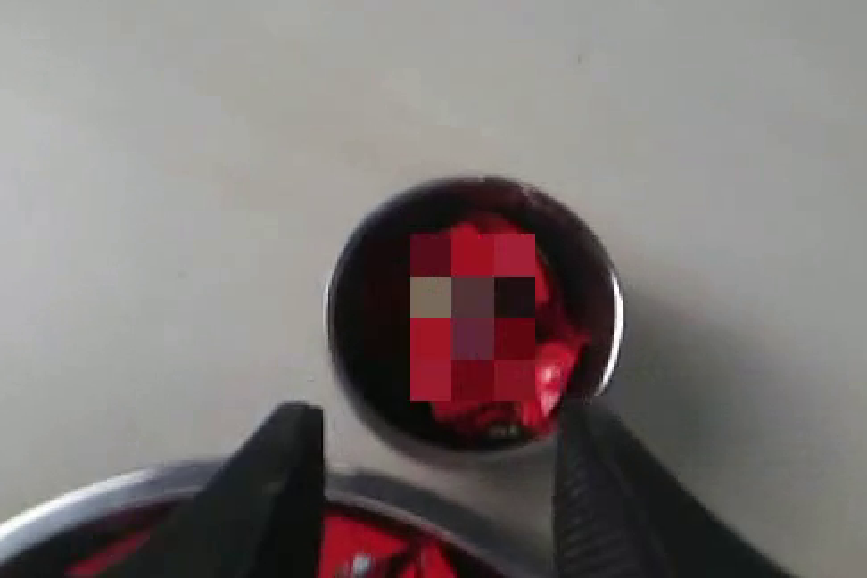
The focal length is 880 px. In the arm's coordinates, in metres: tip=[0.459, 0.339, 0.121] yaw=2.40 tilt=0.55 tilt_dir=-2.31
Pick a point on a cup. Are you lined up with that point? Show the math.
Cup: pixel (348, 359)
Going straight down, the gripper lands at: (438, 439)
Gap right in the picture ≈ -0.021 m
Gap up in the picture ≈ 0.016 m
Picture right, in the arm's axes = (cos(yaw), sin(yaw)) = (cos(2.40), sin(2.40)) = (-0.737, 0.675)
Picture up, in the arm's axes = (-sin(yaw), cos(yaw)) = (-0.675, -0.737)
Move = gap right × picture right + gap up × picture up = -0.021 × (-0.737, 0.675) + 0.016 × (-0.675, -0.737) = (0.005, -0.026) m
Target = tip + move = (0.459, 0.339) + (0.005, -0.026) = (0.464, 0.313) m
Length of the move = √(0.005² + (-0.026)²) = 0.026 m
Lined up (within 0.02 m)? 0.026 ≥ 0.02, so no
